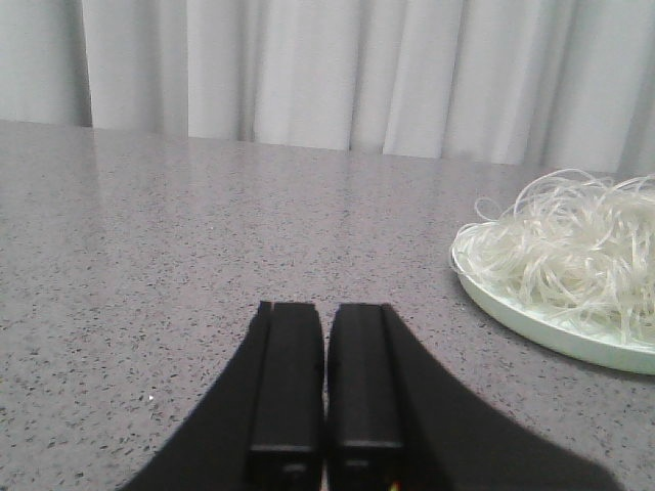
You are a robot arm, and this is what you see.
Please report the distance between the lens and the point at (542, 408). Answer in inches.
9.4 inches
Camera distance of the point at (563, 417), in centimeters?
23.3 centimeters
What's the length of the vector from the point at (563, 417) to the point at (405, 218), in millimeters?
257 millimeters
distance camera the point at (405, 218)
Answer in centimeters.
46.9 centimeters
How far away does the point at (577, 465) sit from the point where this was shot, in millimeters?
60 millimeters
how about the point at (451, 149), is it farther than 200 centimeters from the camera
no
